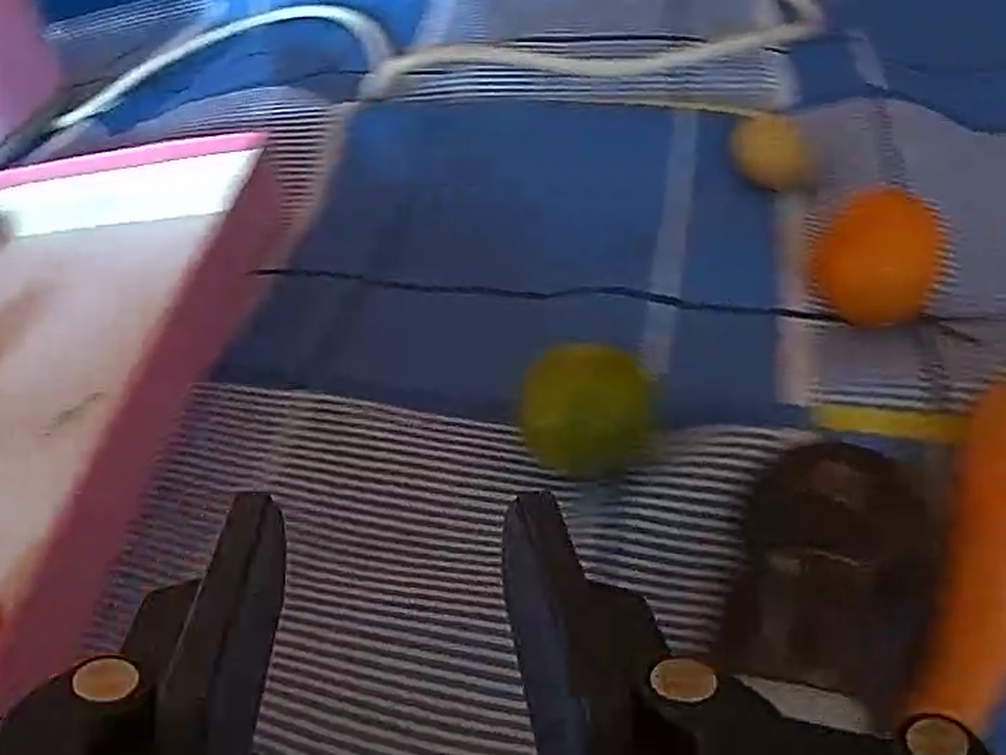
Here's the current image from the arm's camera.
If the green citrus slid into the orange at (878, 253), which way would the orange at (878, 253) get knocked from the camera's view, right or left?
right

If this image were projected onto a thin screen and watched from in front of the screen, would the green citrus appear to the left or right of the small pale round fruit at (773, 151)?
left

Using a depth slice that isolates whichever of the carrot and the orange at (878, 253) is nearer, would the slice exclude the orange at (878, 253)?
yes

With the gripper at the image centre, which of its sides is less likely to bump the carrot, left or right?
left

